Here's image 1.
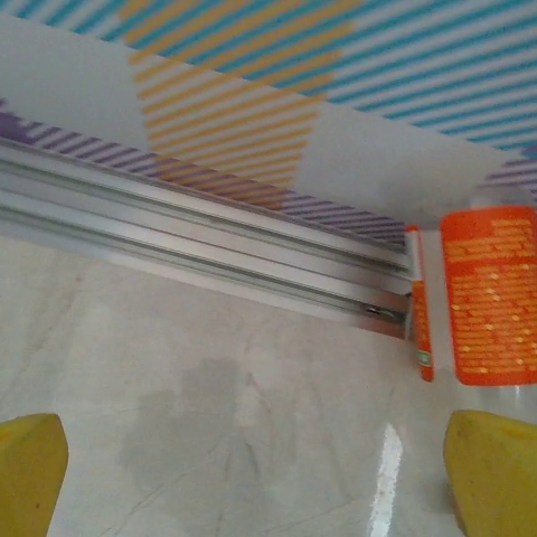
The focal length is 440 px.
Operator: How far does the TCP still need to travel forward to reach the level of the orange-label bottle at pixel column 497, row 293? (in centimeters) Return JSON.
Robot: {"value_cm": 9.4}
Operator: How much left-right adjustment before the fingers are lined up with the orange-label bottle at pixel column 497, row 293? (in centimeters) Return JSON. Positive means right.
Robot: {"right_cm": 10.3}
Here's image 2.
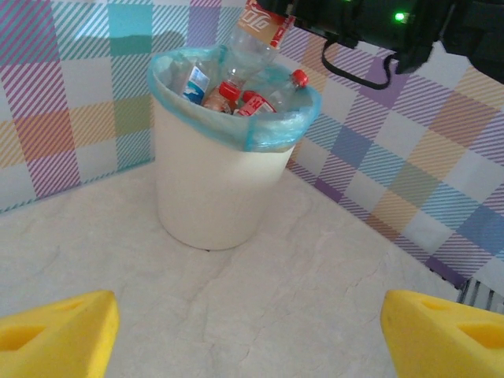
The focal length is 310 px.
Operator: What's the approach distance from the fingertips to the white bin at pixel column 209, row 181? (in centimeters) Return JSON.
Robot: {"value_cm": 36.3}
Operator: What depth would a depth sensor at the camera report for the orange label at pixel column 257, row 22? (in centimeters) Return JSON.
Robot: {"value_cm": 35.0}
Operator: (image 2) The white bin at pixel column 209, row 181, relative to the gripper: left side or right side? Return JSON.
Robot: {"value": "left"}
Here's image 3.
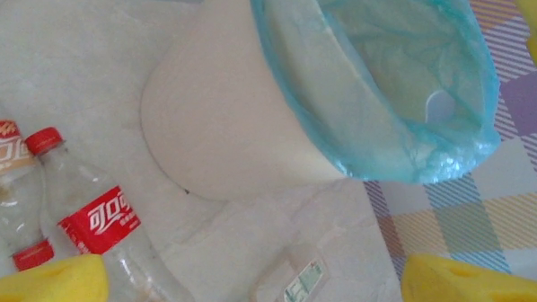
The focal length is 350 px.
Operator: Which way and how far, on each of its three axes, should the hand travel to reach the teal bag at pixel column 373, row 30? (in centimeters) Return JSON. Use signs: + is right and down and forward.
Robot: {"right_cm": 14.6, "down_cm": -0.5, "forward_cm": 36.5}
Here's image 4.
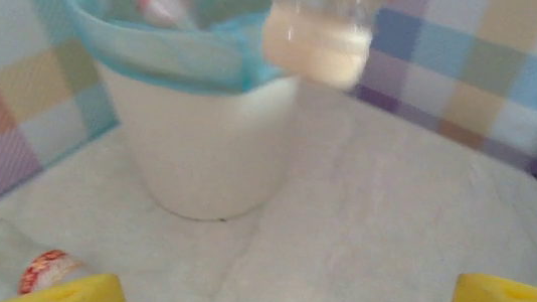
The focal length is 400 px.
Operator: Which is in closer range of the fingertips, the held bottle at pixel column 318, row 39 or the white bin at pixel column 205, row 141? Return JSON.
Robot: {"value": "held bottle"}
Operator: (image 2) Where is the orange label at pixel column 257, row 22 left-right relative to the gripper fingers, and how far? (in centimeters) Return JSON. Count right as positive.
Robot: {"right_cm": 1.1}
